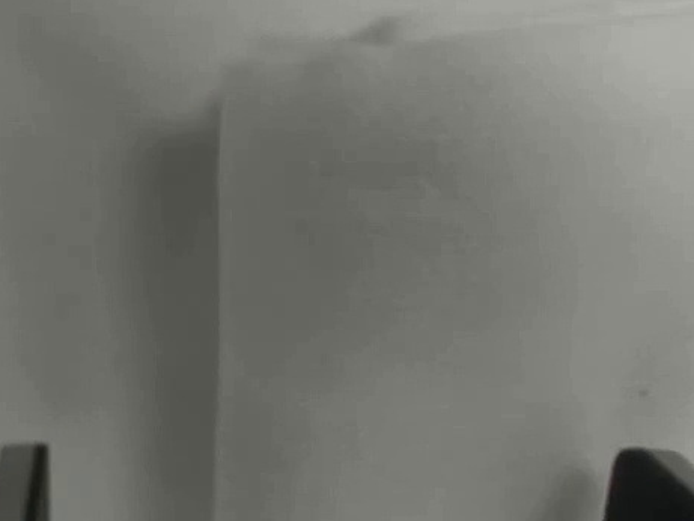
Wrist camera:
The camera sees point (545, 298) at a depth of 8.3 in.
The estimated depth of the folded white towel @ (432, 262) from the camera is 7.9 in.
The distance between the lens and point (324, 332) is 7.7 in.
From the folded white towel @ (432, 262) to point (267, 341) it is 1.3 in.
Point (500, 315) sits 8.2 in from the camera.
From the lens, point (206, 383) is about 7.4 in away.
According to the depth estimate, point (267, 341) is 7.5 in from the camera.
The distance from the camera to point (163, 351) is 7.2 in.
